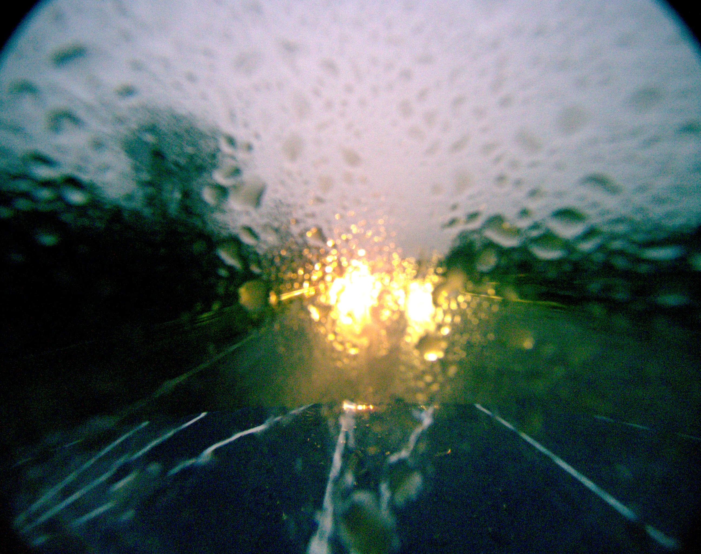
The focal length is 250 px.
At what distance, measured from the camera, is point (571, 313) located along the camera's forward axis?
10.1m

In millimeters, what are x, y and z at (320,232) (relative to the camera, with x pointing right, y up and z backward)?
(-9216, 14008, -72700)

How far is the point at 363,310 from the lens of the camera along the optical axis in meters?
12.3

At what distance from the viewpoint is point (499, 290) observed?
16592mm

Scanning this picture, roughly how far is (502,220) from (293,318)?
68740 mm

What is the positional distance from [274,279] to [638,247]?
82766 mm

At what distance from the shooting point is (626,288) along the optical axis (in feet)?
30.9

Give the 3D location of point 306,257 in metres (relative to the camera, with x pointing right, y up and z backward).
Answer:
(-13.17, 6.42, -71.45)

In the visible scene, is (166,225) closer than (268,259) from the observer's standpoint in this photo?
Yes

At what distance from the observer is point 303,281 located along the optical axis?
163 feet

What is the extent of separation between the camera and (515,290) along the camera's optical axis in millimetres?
15015

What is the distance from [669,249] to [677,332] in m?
83.1

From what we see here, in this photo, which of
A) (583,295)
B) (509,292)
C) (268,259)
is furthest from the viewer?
(268,259)

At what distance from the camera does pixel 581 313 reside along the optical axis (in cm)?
957

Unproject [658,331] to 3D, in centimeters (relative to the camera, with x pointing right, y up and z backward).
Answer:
(804, -137, -646)

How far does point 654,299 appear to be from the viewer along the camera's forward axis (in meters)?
8.02

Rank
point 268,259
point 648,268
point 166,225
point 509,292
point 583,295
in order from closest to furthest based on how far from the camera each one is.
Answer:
point 583,295 < point 509,292 < point 166,225 < point 268,259 < point 648,268

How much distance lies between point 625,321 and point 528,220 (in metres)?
75.5

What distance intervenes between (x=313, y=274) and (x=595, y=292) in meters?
31.5

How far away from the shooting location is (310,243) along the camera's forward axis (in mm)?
70556

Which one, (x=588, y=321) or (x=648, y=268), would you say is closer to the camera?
(x=588, y=321)

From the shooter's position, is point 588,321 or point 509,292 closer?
point 588,321

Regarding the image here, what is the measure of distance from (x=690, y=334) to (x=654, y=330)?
60cm
